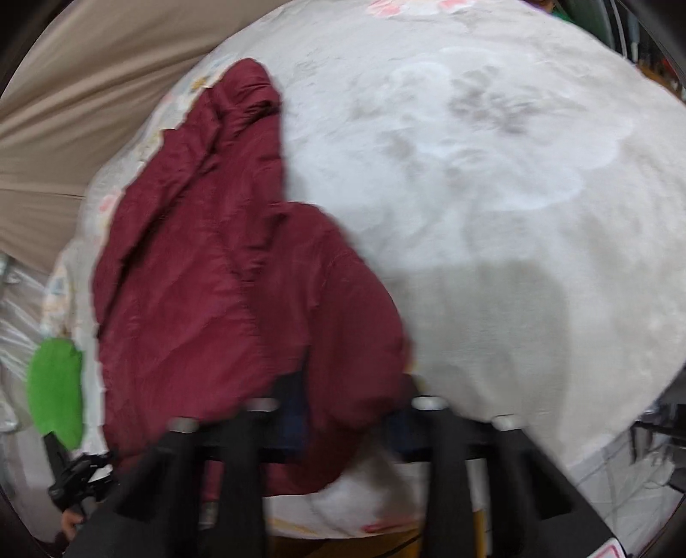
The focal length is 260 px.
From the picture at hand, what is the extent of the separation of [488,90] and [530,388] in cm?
20.5

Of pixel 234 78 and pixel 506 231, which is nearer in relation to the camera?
pixel 506 231

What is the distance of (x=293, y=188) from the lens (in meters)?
0.196

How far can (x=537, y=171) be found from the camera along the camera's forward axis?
0.112 meters

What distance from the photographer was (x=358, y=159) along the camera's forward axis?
0.568 feet

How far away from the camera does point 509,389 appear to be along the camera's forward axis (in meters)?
0.103

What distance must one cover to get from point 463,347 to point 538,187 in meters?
0.099

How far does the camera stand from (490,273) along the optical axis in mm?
118

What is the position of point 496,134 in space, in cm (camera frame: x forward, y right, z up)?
(12.9, 9.8, 9.9)

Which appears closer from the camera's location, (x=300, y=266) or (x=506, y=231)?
(x=506, y=231)

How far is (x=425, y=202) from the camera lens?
0.141 m

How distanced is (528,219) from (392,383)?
0.367 feet

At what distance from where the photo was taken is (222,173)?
0.741 feet

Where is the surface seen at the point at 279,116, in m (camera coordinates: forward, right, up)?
(0.232, -0.068, 0.181)

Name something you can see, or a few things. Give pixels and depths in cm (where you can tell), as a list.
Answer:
- blanket (492, 193): 12.3 cm
- beige curtain (86, 107)
- jacket (222, 275): 19.0 cm

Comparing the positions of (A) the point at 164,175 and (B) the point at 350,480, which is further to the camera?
(A) the point at 164,175

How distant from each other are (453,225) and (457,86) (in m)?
0.133

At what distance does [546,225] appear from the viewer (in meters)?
0.107
